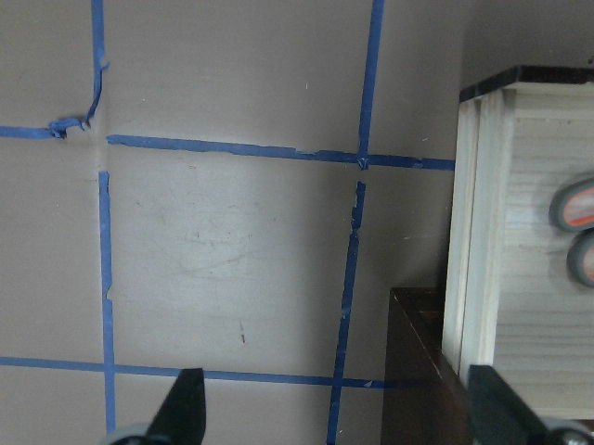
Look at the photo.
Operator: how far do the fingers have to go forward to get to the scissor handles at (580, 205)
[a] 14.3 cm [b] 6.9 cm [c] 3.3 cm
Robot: [a] 14.3 cm
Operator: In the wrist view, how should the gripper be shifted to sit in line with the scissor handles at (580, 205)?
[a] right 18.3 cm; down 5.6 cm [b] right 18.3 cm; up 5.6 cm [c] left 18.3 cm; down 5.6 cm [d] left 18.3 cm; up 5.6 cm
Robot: [b] right 18.3 cm; up 5.6 cm
